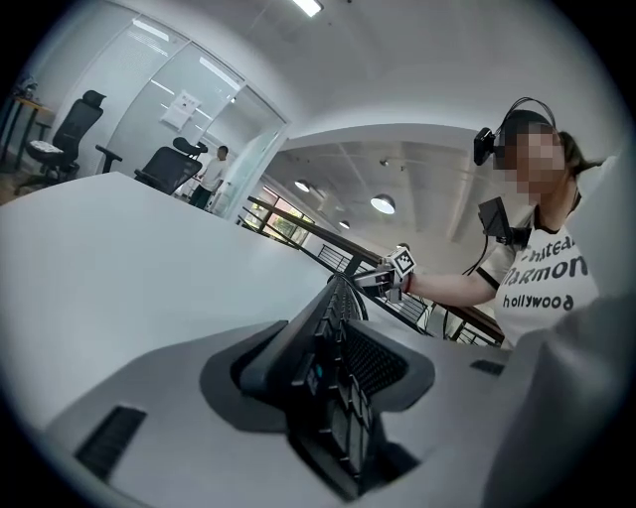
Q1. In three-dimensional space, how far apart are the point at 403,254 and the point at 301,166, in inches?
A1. I'd say 226.9 in.

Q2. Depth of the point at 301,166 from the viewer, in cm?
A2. 513.7 cm.

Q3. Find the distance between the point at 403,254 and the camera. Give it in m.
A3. The point at 403,254 sits about 0.393 m away.

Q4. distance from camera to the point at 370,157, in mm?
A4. Close to 3258 mm.

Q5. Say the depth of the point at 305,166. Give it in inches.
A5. Roughly 201.0 in from the viewpoint.

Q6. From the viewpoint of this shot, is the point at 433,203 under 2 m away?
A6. No

